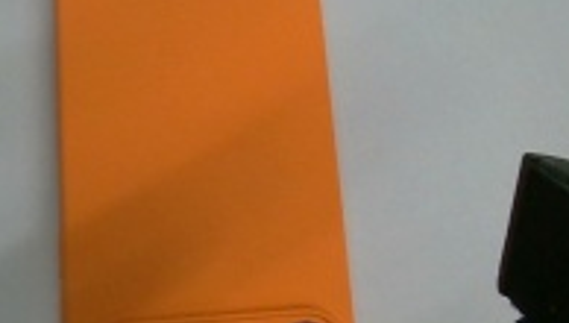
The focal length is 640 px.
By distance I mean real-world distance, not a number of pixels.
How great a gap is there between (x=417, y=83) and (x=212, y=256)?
91 millimetres

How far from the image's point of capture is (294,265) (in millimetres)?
170

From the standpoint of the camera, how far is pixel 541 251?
0.095 metres

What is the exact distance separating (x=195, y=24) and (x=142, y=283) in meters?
0.071

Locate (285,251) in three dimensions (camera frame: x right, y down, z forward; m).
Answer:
(0.000, 0.024, 0.169)

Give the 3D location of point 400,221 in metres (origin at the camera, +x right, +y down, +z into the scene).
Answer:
(0.034, 0.018, 0.197)

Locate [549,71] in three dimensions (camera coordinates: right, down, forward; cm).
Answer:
(8.9, -3.0, 23.1)

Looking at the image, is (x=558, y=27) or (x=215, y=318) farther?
(x=558, y=27)

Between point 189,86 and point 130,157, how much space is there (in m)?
0.025

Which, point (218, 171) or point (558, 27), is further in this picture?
point (558, 27)

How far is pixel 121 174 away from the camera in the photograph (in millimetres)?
158

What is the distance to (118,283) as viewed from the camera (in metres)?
0.152

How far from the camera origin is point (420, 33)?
0.702ft

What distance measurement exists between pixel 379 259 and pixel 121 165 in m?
0.081

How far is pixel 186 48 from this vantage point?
0.172 meters

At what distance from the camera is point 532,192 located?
3.83 inches

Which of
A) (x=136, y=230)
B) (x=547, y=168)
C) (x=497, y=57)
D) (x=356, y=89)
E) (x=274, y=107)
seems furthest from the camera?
(x=497, y=57)

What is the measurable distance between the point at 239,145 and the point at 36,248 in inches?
2.34

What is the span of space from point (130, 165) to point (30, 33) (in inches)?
1.84

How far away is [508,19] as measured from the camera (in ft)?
0.751

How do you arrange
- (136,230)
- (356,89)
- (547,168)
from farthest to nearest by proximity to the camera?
1. (356,89)
2. (136,230)
3. (547,168)

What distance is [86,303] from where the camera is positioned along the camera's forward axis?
0.487 ft

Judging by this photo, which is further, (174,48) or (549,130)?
(549,130)
